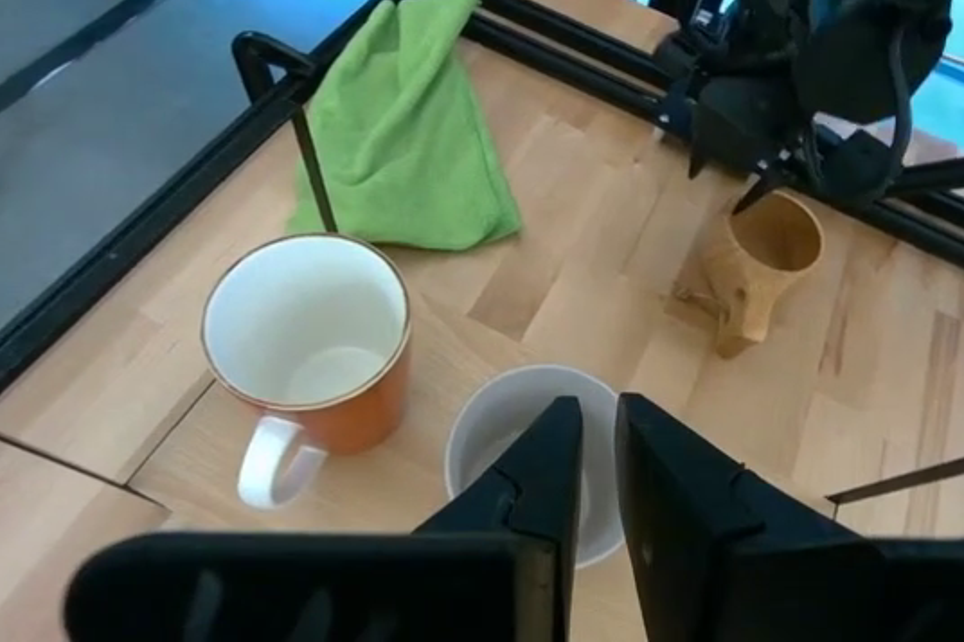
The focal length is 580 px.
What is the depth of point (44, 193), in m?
1.430
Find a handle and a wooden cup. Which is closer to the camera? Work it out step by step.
Handle: pixel (270, 488), depth ≈ 25.7 cm
Wooden cup: pixel (758, 270), depth ≈ 43.2 cm
Comparison: 25.7 < 43.2
Closer to the camera: handle
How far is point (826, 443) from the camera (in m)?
0.458
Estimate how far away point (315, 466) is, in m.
0.325
